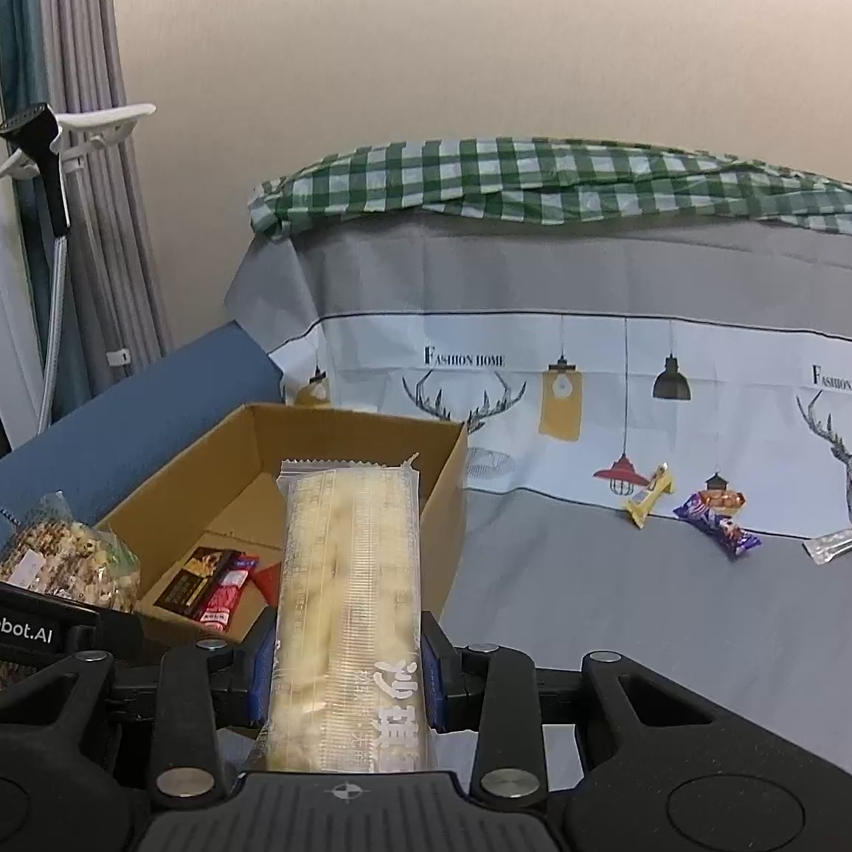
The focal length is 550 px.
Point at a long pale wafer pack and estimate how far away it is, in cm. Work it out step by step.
Location: (346, 589)
Opposite edges: (279, 620), (420, 617)
Apparent size = √((420 − 279)² + (620 − 617)²) = 141 px
Real size ≈ 3.3 cm
Depth = focal length × real size ÷ apparent size = 550 × 3.3 ÷ 141 = 12.9 cm
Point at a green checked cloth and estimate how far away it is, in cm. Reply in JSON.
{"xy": [575, 177], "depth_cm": 68.2}
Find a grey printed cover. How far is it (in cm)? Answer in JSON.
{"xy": [648, 626], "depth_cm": 45.8}
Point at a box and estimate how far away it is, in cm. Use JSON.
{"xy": [449, 472], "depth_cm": 50.0}
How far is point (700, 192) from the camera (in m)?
0.613
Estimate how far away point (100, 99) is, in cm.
89.7
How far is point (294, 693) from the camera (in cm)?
11.3
